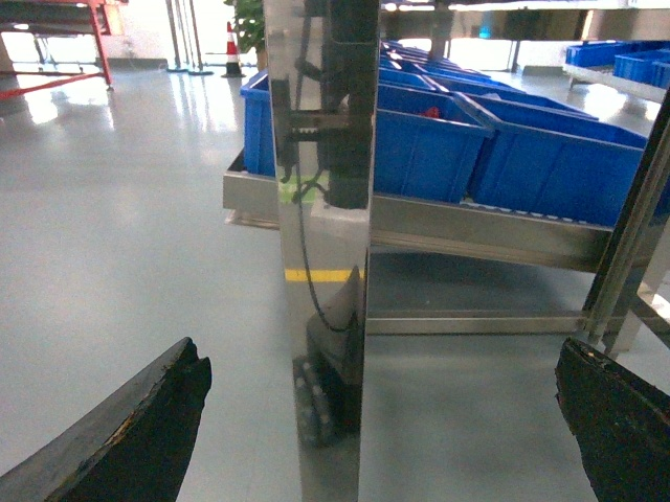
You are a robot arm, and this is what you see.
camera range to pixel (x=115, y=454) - 6.6 centimeters.
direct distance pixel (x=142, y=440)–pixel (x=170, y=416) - 0.9 centimeters.
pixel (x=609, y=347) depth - 86.3 centimeters.
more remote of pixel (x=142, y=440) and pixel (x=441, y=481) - Pixel (x=441, y=481).
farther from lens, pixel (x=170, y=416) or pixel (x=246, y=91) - Pixel (x=246, y=91).
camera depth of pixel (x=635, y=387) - 7.8 centimeters.
